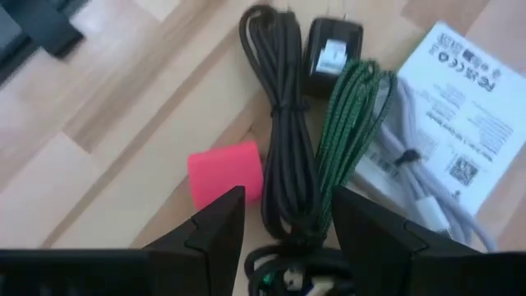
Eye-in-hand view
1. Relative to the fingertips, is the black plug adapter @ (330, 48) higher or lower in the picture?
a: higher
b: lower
a: higher
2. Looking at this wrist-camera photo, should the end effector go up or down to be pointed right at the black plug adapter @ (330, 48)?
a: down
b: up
b: up
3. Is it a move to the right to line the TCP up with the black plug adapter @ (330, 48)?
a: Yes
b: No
a: Yes
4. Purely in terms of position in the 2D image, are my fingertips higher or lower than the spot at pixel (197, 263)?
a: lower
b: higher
b: higher
